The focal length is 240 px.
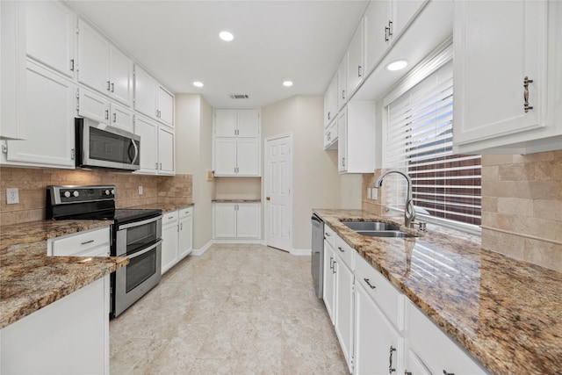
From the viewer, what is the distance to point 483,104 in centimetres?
84

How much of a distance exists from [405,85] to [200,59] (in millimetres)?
2302

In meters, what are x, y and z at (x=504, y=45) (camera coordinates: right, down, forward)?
(0.70, -0.45, 0.76)

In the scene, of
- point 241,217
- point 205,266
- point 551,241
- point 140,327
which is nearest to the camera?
point 551,241

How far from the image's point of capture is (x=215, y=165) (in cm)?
479

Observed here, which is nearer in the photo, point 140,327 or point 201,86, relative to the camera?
point 140,327

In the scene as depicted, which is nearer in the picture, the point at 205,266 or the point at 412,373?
the point at 412,373

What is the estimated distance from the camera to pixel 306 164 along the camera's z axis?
13.4 ft

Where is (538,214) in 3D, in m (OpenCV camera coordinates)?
(1.03, 0.11, 0.96)

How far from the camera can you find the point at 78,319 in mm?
815

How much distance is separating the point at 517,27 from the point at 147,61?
3418 millimetres

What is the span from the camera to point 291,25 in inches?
90.7

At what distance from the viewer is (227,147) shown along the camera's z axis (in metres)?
4.77

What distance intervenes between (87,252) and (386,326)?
2090 millimetres

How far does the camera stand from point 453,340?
581 mm

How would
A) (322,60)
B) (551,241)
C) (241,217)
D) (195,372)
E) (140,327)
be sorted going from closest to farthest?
1. (551,241)
2. (195,372)
3. (140,327)
4. (322,60)
5. (241,217)

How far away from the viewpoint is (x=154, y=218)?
267 cm

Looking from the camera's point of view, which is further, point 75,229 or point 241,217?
point 241,217

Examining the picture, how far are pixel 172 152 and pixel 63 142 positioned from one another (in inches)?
74.2

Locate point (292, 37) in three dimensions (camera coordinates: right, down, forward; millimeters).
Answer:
(121, -1536, 2477)

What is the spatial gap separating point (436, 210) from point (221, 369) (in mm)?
1872

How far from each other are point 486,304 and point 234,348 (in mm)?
1697

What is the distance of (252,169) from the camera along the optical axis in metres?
4.79
